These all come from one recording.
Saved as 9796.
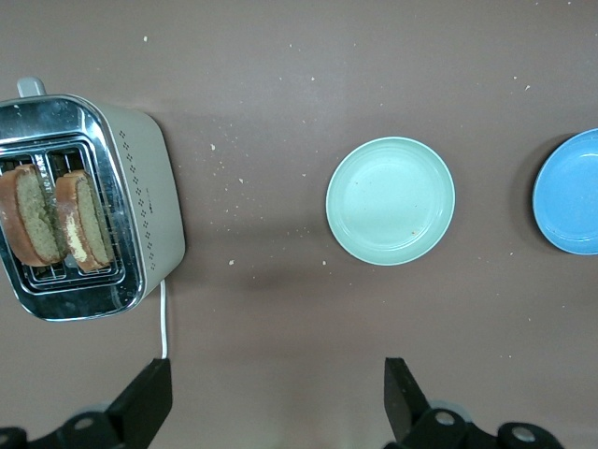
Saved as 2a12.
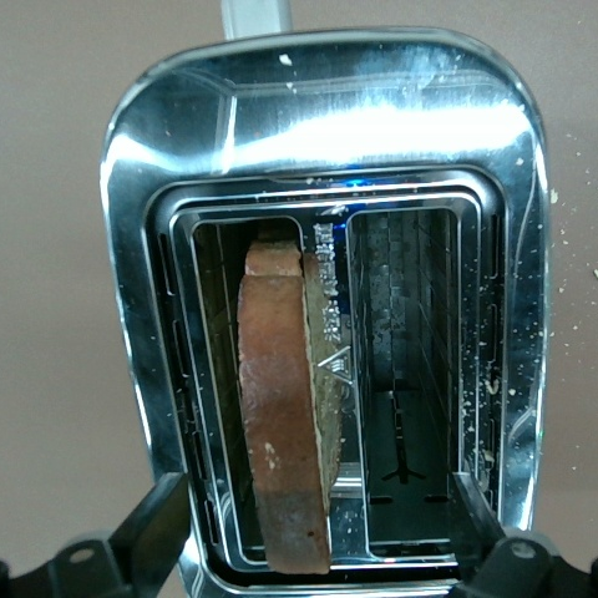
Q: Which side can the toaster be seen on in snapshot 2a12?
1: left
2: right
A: 2
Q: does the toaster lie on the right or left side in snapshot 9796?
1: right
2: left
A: 2
